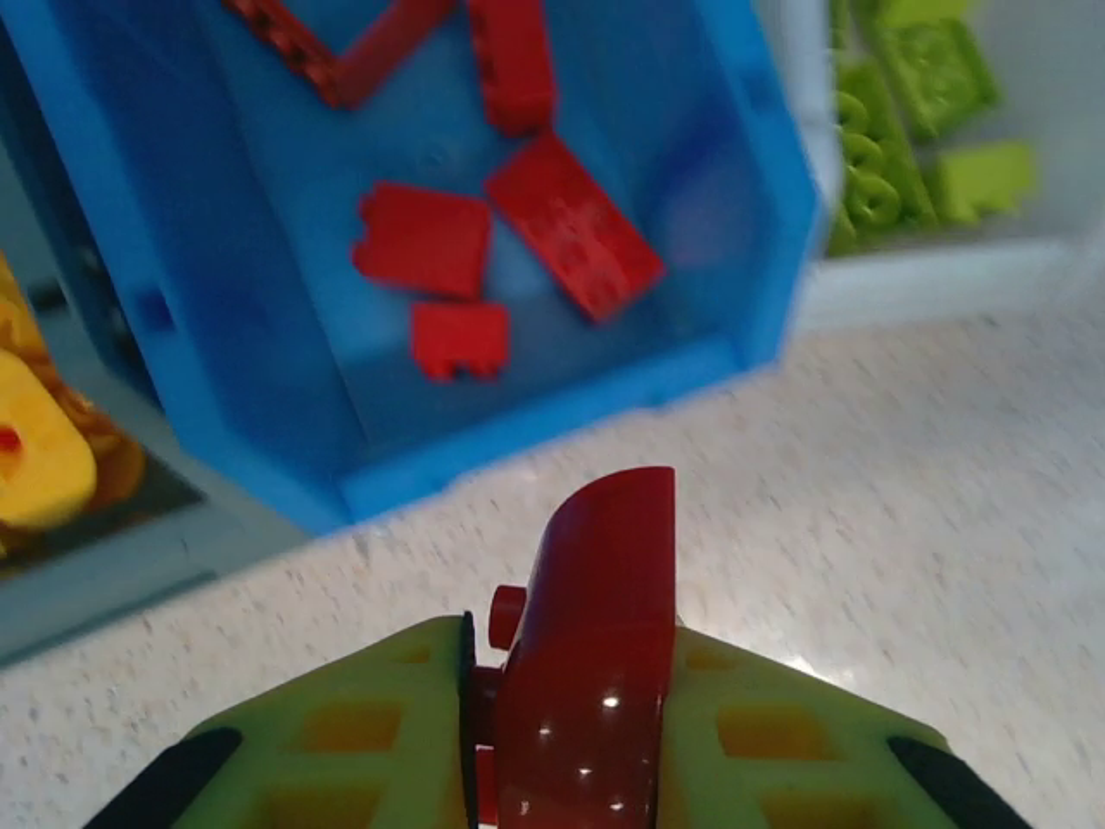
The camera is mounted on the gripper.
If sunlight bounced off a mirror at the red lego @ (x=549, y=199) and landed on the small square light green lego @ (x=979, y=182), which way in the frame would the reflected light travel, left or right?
right

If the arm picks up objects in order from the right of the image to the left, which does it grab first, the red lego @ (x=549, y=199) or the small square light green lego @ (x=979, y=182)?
the small square light green lego

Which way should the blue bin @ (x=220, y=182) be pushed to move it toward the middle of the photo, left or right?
right

